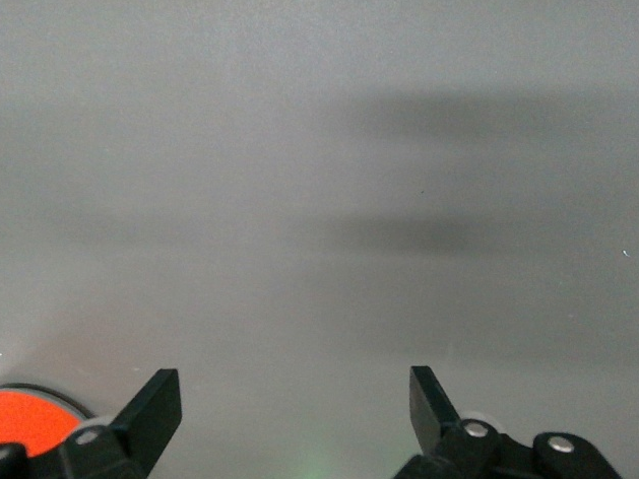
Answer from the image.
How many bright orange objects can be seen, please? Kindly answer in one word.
One
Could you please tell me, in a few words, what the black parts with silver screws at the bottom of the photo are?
Robot gripper fingers
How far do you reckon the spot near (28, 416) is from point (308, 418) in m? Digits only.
0.36
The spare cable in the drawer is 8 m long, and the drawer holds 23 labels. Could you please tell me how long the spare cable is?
The spare cable is 8 m long.
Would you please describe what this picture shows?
The picture shows a mostly bare, smooth grey surface with faint dark reflections, two black gripper fingers at the bottom, and part of a round orange object with a dark rim in the lower left corner.
